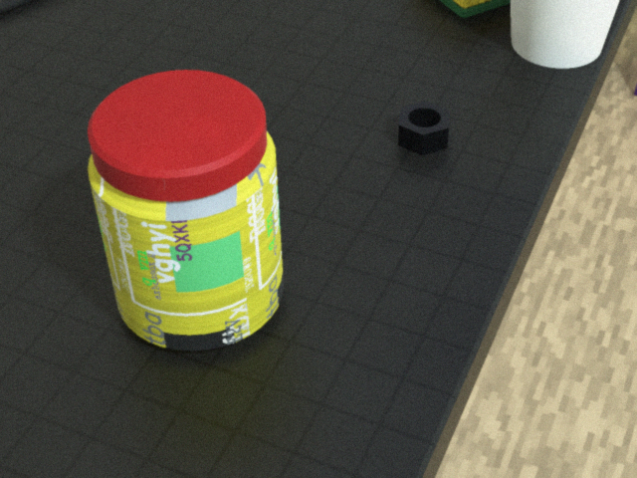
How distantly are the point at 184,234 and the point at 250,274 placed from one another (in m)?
0.04

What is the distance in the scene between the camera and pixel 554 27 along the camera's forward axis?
560 millimetres

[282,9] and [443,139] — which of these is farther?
[282,9]

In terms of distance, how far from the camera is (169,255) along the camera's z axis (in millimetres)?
387

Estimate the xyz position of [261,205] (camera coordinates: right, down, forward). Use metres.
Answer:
(-0.022, -0.013, 0.393)

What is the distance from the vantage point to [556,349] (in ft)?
4.96

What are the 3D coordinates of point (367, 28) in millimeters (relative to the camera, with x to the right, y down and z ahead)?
(30, -127, 616)

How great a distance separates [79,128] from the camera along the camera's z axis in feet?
1.80

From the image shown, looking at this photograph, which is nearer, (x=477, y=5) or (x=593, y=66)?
(x=593, y=66)

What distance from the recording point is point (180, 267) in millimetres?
391

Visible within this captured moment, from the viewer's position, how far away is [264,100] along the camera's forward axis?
564mm

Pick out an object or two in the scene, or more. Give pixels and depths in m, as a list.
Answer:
- jar [187,207]: 0.375 m

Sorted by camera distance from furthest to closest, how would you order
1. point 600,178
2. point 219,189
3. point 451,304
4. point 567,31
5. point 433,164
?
1. point 600,178
2. point 567,31
3. point 433,164
4. point 451,304
5. point 219,189

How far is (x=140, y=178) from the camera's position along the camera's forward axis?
1.203ft

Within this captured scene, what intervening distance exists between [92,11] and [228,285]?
0.990 ft

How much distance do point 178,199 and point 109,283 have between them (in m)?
0.11

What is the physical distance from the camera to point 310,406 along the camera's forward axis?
1.343ft

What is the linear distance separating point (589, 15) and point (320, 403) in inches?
10.92
